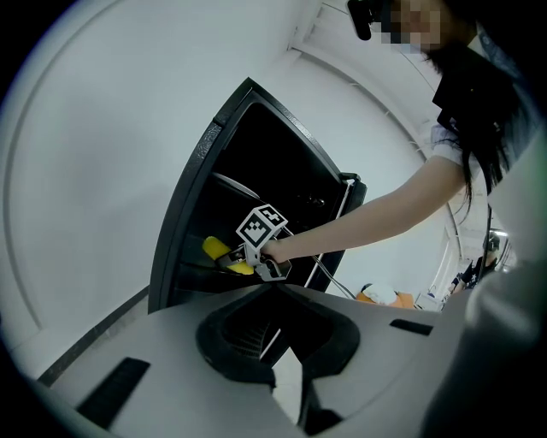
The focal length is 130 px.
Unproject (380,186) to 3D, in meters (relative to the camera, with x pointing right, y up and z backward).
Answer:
(1.092, 0.324, -1.087)

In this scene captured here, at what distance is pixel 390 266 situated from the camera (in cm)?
118.4

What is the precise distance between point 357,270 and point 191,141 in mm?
1590

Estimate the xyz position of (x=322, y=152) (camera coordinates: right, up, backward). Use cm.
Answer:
(11.7, 16.1, -28.4)

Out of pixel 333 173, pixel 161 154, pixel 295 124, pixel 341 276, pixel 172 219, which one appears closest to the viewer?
pixel 172 219

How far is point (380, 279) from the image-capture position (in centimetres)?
116.7

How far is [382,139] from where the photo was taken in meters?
1.08

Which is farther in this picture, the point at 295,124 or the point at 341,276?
the point at 341,276

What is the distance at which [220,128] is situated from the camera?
15.7cm

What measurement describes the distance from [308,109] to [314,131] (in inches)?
9.07

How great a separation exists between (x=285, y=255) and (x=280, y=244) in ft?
0.09

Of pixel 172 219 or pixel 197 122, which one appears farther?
pixel 197 122

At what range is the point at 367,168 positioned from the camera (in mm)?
1046

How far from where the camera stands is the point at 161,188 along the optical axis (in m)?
0.43

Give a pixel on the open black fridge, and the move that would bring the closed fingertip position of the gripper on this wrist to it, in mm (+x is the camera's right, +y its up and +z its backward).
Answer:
(184, 215), offset (-135, 58, -50)

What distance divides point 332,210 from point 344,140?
103.1cm

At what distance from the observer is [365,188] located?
33.4 cm

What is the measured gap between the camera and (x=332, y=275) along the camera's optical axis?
330 millimetres
